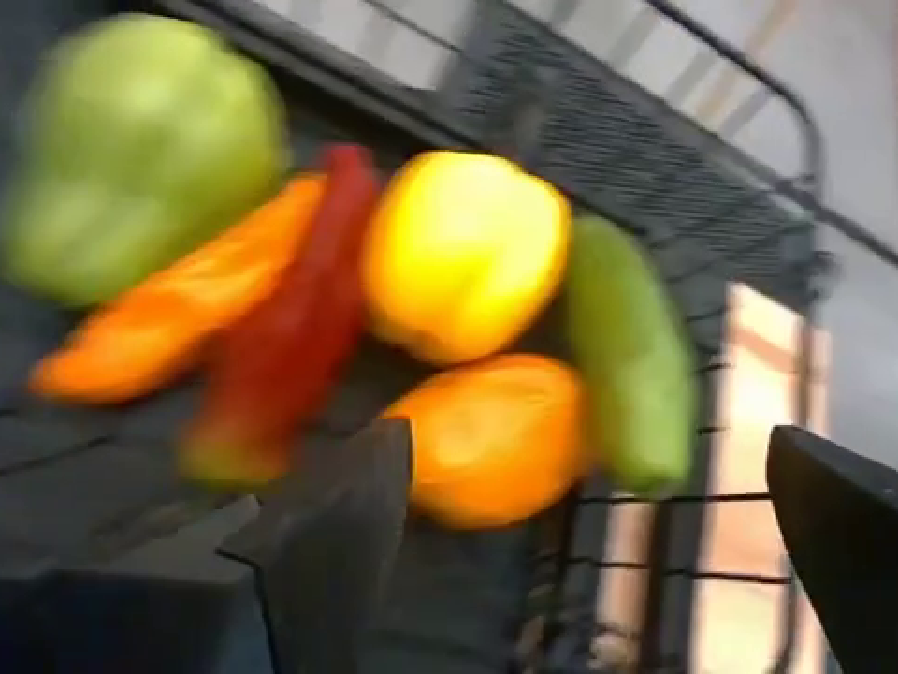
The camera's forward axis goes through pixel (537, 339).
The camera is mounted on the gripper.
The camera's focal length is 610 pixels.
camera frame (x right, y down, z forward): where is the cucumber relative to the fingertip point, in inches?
0.8, -0.4, 4.1
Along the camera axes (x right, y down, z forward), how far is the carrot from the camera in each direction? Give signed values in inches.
-4.8, -0.4, 7.9
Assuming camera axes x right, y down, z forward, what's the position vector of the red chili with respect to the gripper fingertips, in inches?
-3.6, -1.1, 3.6
